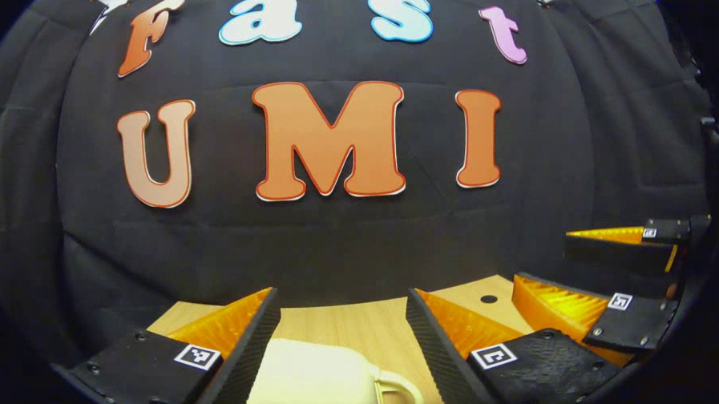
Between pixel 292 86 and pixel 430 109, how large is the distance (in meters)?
0.367

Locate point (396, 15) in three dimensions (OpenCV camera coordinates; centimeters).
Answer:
(12.1, -60.8, 54.5)

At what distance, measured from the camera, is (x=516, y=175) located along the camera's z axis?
2.357ft

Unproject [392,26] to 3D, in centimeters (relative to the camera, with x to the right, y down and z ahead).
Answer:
(10.4, -55.8, 55.2)

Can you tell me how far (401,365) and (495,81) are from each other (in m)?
0.908

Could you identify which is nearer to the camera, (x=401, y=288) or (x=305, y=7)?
(x=305, y=7)

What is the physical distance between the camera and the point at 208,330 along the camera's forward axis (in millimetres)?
82

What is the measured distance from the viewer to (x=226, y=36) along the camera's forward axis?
481mm

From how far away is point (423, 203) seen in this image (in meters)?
0.683

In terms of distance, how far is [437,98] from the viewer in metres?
0.620

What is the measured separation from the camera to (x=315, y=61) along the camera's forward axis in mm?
544

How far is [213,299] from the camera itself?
659 millimetres

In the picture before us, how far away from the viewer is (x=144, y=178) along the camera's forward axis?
1.681 ft

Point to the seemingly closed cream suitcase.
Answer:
(321, 401)

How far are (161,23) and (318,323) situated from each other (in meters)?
1.158

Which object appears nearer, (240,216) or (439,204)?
(240,216)

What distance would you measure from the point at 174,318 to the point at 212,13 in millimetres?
1070
